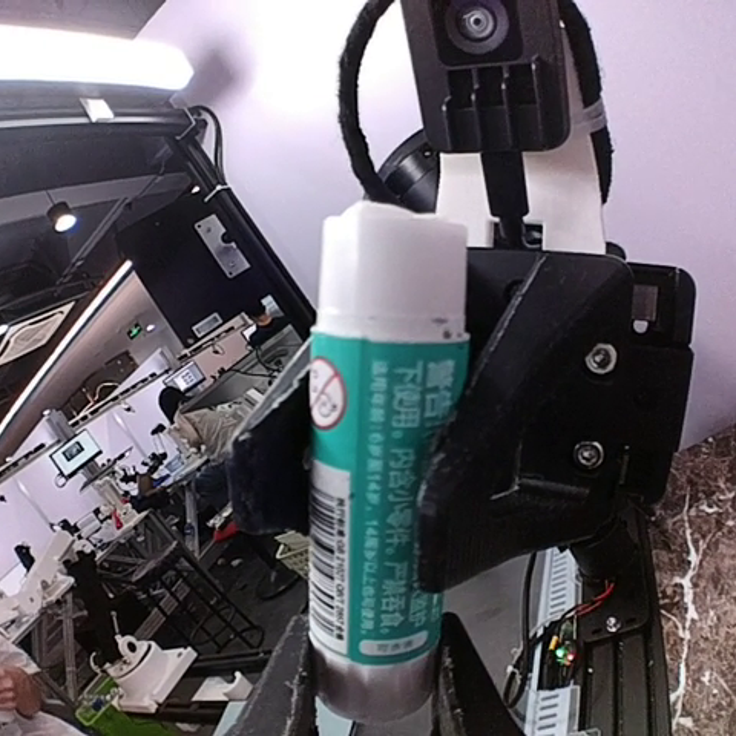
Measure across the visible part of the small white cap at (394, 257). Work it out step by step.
Physical span ≈ 1.8 cm
Edges: (390, 338), (397, 207)
Span in the image = √((397 - 390)² + (338 - 207)²) = 131 px
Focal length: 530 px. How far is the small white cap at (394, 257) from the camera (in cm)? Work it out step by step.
Depth = focal length × physical span / span in the image = 530 × 1.8 / 131 = 7.3 cm
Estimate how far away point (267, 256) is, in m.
0.702
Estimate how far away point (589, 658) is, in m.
0.405
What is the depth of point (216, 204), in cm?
68.9
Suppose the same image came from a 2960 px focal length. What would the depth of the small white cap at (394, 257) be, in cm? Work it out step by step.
Depth = focal length × physical span / span in the image = 2960 × 1.8 / 131 = 40.7 cm
